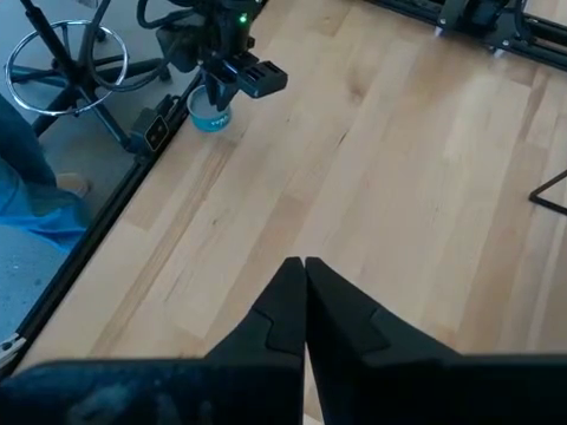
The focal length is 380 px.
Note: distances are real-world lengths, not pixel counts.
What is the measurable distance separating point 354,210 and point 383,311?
48.4 centimetres

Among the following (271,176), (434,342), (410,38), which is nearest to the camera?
(434,342)

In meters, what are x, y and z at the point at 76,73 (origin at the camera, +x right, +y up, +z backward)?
(-0.800, 0.536, -1.419)

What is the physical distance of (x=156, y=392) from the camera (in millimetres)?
34

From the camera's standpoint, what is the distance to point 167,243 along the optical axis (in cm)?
51.8

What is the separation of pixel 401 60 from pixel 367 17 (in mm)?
110

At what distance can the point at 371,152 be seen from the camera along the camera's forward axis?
584 mm

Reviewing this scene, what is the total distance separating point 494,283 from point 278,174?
0.328 metres

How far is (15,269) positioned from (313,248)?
4.234ft

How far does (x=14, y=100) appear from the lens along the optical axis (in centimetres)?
148.4

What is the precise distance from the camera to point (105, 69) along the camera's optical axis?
150.6 cm

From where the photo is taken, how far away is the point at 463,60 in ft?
2.155

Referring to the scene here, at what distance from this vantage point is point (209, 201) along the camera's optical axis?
1.784 feet

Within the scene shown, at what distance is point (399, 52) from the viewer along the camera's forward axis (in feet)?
2.160

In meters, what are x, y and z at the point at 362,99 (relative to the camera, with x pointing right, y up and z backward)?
(0.125, 0.181, -0.619)

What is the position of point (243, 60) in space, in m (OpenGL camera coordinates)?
(-0.048, 0.182, -0.454)

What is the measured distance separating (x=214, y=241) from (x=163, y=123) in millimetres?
190

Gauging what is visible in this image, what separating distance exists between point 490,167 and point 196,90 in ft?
1.497

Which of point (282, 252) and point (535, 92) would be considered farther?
point (535, 92)

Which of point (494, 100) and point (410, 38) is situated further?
point (410, 38)

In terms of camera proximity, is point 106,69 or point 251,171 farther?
point 106,69

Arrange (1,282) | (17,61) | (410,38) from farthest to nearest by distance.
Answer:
(17,61) > (1,282) > (410,38)

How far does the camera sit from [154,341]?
471mm
